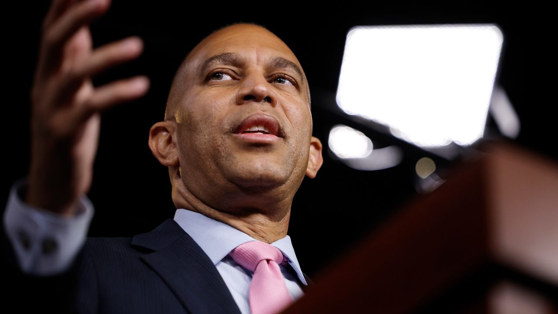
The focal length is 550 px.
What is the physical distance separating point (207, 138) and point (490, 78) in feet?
6.23

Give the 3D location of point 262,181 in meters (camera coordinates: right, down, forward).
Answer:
(-0.04, 0.06, 1.39)

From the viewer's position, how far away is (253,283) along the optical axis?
1212 mm

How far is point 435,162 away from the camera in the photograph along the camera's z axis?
2646 mm

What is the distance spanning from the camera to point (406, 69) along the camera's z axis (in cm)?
292

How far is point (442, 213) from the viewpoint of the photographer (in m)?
0.48

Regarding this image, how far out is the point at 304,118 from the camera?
1.57m

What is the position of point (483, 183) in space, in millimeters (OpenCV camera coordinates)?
(172, 22, 461)

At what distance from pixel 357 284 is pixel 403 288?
6 cm

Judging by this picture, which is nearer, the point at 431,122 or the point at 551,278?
the point at 551,278

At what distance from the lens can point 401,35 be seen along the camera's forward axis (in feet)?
9.36

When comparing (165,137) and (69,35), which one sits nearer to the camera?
(69,35)

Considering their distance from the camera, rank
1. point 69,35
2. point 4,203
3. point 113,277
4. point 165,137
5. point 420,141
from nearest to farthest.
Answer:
point 69,35 < point 113,277 < point 165,137 < point 4,203 < point 420,141

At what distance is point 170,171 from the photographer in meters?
1.65

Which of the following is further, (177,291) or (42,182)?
(177,291)

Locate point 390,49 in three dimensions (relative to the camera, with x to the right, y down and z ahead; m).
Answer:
(0.59, -0.57, 2.88)

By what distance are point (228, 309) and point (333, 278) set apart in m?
0.55

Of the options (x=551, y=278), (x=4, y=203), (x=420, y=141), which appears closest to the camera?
(x=551, y=278)

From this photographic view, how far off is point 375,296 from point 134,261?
29.8 inches

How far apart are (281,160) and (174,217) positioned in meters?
0.34

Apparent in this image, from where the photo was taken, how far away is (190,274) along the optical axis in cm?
113

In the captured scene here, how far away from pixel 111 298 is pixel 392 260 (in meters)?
0.68

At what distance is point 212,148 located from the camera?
1432 mm
